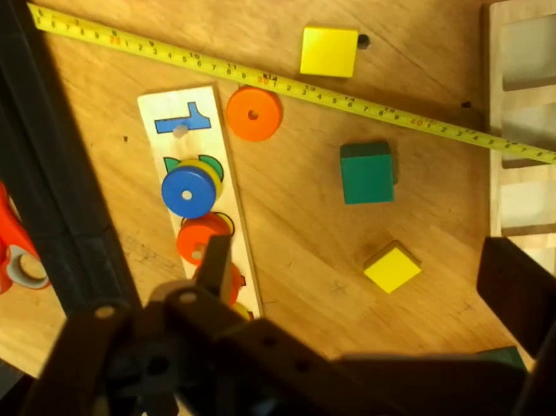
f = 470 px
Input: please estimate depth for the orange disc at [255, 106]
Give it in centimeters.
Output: Around 30.4cm.
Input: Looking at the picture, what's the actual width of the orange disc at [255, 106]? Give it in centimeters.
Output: Around 3.7cm.
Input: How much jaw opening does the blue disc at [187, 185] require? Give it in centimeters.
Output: Around 3.7cm.
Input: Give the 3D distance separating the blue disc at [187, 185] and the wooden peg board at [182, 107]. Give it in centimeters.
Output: Around 5.2cm.
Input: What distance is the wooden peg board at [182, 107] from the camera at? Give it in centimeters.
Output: Around 31.0cm.
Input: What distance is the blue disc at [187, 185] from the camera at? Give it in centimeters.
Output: Around 31.1cm.
